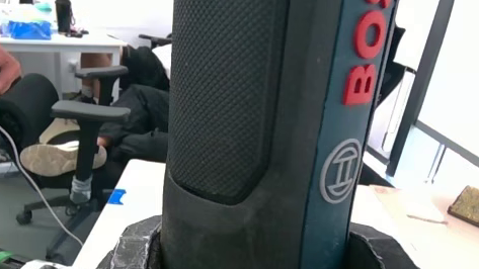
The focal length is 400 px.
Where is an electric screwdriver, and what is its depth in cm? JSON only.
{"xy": [282, 29], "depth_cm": 5.5}
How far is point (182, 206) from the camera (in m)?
0.068
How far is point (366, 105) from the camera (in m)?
0.063
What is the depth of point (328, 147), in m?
0.061
